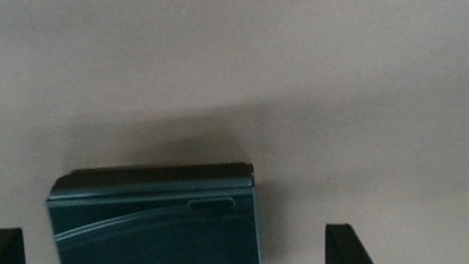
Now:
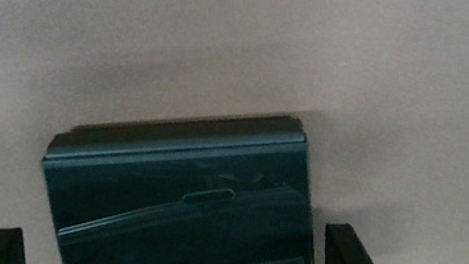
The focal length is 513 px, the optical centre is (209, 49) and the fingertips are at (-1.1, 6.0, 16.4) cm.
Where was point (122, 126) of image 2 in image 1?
[111, 169]
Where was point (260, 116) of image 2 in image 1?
[221, 162]
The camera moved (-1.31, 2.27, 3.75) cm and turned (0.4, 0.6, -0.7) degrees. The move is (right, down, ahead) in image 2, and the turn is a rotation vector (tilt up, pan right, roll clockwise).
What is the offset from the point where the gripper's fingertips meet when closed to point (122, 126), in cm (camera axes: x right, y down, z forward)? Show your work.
Same point in image 1: (111, 169)
Lens distortion: small
With the camera's turn undone = (111, 169) rotated by (-0.4, -0.6, 0.7) degrees = (104, 172)
Shift in y = 172 - 126 = 46 px
Pixels from centre = 172 - 49 = 123 px
Depth = (focal length × move down - pixels from centre × move ahead) / shift = (513 × 2.27 - 123 × 3.75) / 46 = (1164.51 - 461.25) / 46 = 703.26 / 46 = 15.3 cm
Right of the camera = (x - centre x) × depth / focal length = (122 - 209) × 15.3 / 513 = -2.6 cm
Down from the camera = (y - centre y) × depth / focal length = (126 - 49) × 15.3 / 513 = 2.3 cm
Offset = (right, down, depth) - fingertips = (-2.6, 2.3, 15.3) - (-1.1, 6.0, 16.4) = (-1.5, -3.7, -1.1) cm
Would closing now pinch that exact spot? no
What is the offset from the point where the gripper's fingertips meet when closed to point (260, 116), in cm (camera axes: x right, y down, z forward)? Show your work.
Same point in image 1: (221, 162)
Lens distortion: small
With the camera's turn undone = (221, 162) rotated by (-0.4, -0.6, 0.7) degrees = (214, 166)
Shift in y = 166 - 116 = 50 px
Pixels from centre = 166 - 49 = 117 px
Depth = (focal length × move down - pixels from centre × move ahead) / shift = (513 × 2.27 - 117 × 3.75) / 50 = (1164.51 - 438.75) / 50 = 725.76 / 50 = 14.5 cm
Right of the camera = (x - centre x) × depth / focal length = (260 - 209) × 14.5 / 513 = 1.4 cm
Down from the camera = (y - centre y) × depth / focal length = (116 - 49) × 14.5 / 513 = 1.9 cm
Offset = (right, down, depth) - fingertips = (1.4, 1.9, 14.5) - (-1.1, 6.0, 16.4) = (2.5, -4.1, -1.9) cm
Would closing now pinch that exact spot? no
